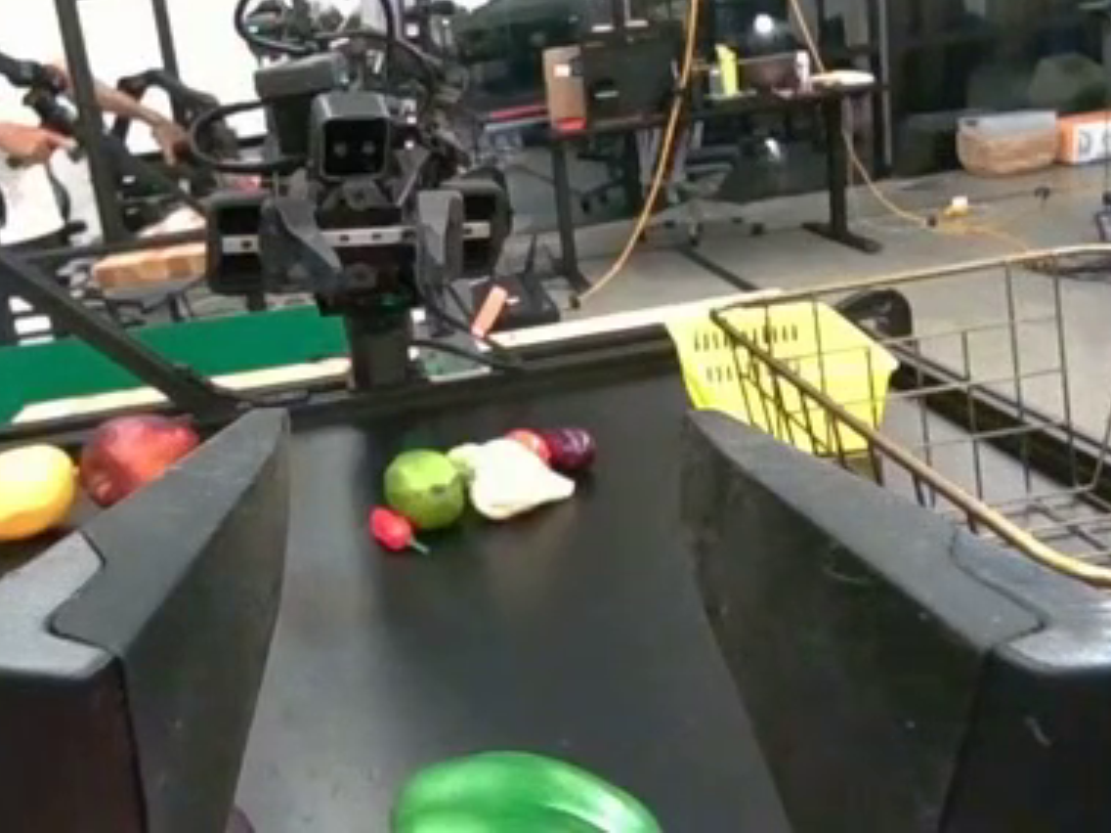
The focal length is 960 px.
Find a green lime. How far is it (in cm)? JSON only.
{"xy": [426, 491], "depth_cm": 54.5}
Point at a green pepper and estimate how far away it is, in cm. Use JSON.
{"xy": [491, 790], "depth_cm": 25.2}
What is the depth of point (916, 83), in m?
4.281
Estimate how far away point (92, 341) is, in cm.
74.9
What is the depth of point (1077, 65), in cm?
427.5
